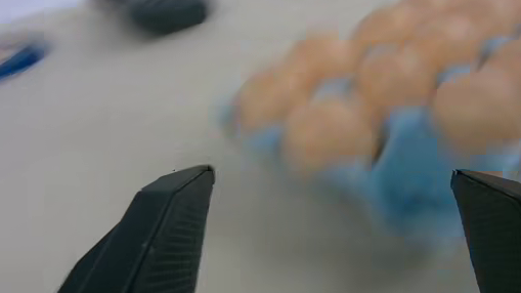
- How far should the jaws open to grab the tan oval egg at (330, 131)?
- 0.039 m
